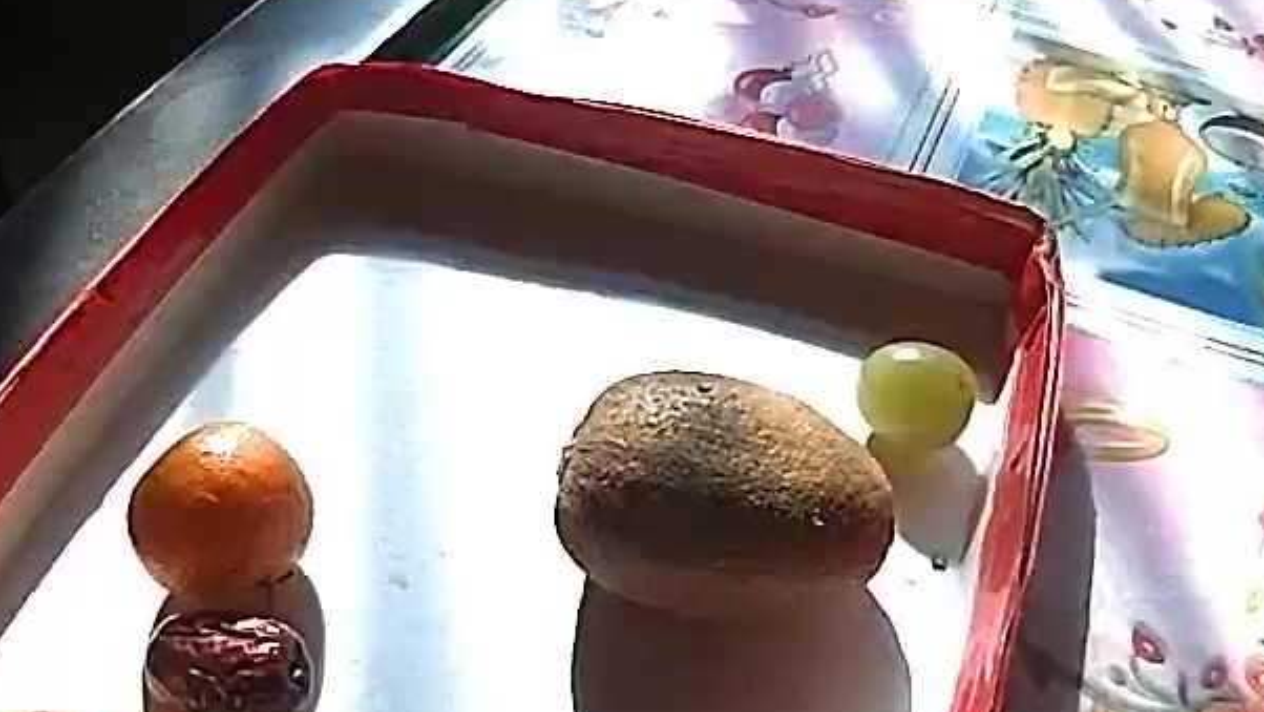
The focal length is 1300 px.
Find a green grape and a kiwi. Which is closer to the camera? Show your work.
Green grape: at (908, 385), depth ≈ 27.2 cm
Kiwi: at (710, 498), depth ≈ 22.8 cm
Depths: 22.8 < 27.2
Answer: kiwi
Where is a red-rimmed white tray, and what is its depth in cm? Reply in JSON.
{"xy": [406, 271], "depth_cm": 32.0}
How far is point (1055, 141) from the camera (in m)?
0.374
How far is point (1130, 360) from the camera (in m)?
0.309
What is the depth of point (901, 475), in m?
0.279
